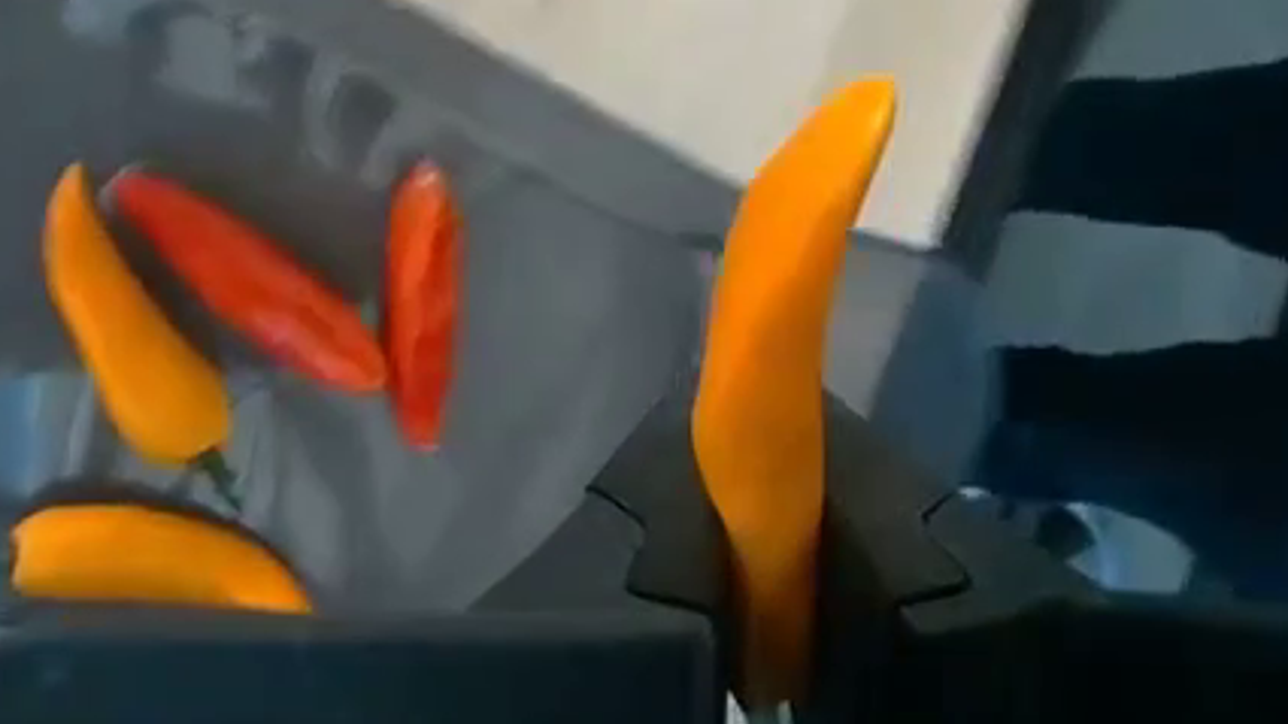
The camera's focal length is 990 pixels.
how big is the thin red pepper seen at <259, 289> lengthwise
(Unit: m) 0.062 m
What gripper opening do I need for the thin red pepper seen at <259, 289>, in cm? 1.6 cm
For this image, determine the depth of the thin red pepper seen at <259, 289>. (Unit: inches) 7.3 in
